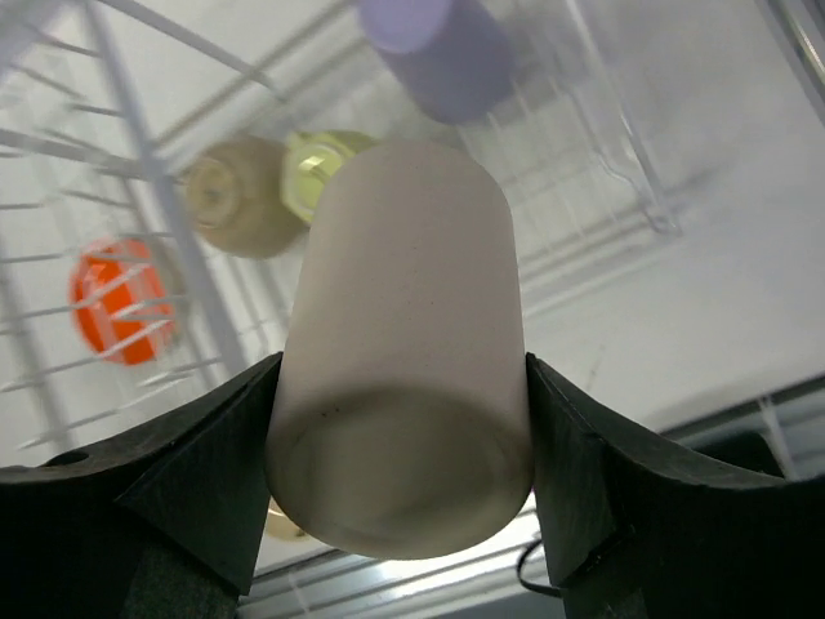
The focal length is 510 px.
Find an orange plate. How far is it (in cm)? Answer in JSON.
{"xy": [93, 283], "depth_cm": 58.7}
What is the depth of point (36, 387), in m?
0.327
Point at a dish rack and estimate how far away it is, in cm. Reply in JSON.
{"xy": [61, 121], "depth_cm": 61.7}
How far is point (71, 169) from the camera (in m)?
0.620
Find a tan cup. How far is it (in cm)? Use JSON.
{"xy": [400, 458], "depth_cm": 11.4}
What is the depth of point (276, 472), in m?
0.116
